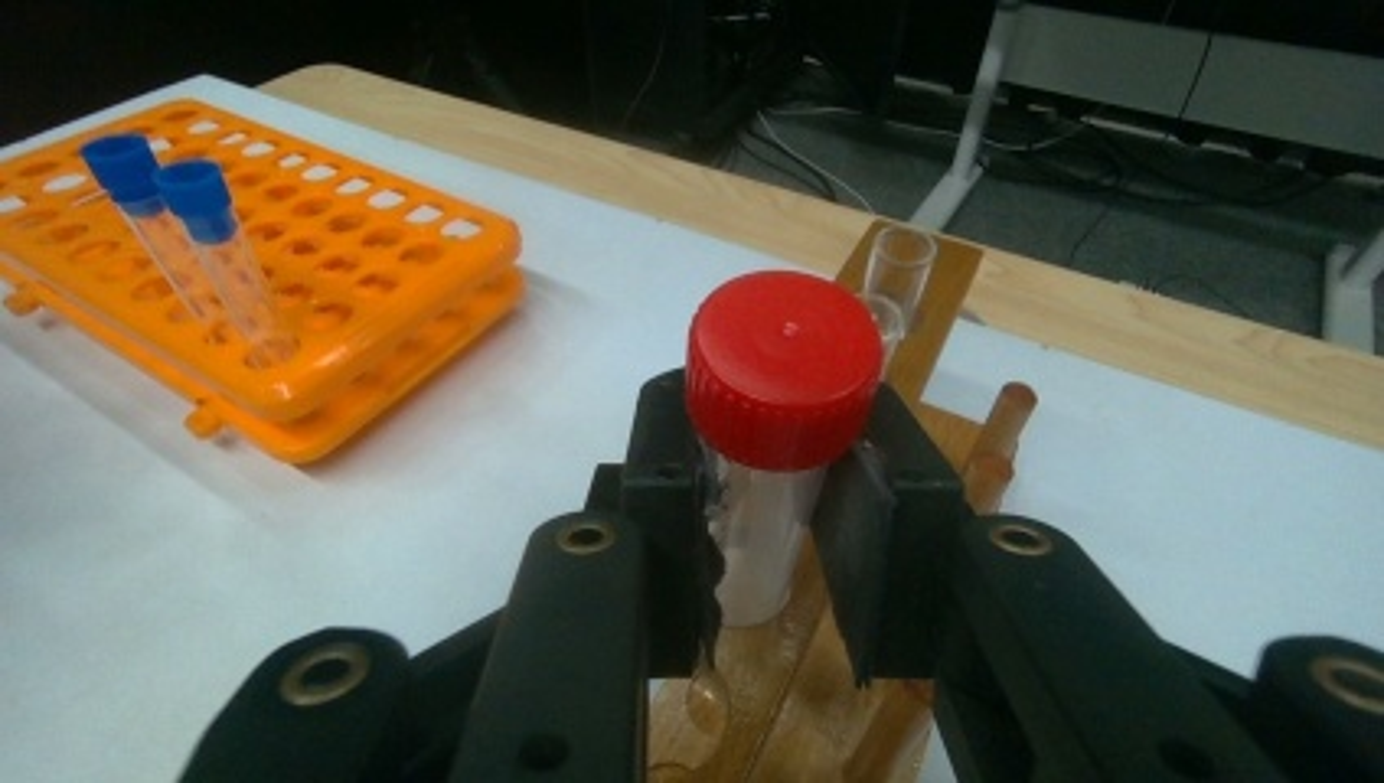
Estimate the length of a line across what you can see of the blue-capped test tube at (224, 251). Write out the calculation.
Real size ~ 6.4 cm
Edges: (180, 163), (278, 359)
Size in the image = sqrt((278 - 180)**2 + (359 - 163)**2) = 219 px
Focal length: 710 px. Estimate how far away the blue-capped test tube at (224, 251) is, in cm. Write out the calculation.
Depth = focal length * real size / size in the image = 710 * 6.4 / 219 = 20.7 cm
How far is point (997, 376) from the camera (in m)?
0.298
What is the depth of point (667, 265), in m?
0.353
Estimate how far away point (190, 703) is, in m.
0.202
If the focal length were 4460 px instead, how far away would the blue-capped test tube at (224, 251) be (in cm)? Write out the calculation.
Depth = focal length * real size / size in the image = 4460 * 6.4 / 219 = 130.3 cm
